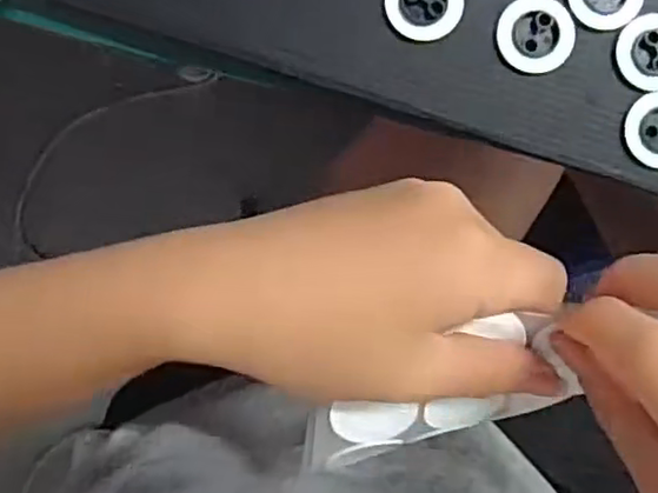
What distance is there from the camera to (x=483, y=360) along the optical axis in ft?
0.727

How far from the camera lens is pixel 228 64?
10.75 inches

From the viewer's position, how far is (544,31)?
0.256 m

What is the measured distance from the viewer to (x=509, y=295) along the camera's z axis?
0.695 ft

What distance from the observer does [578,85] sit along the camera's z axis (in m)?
0.260
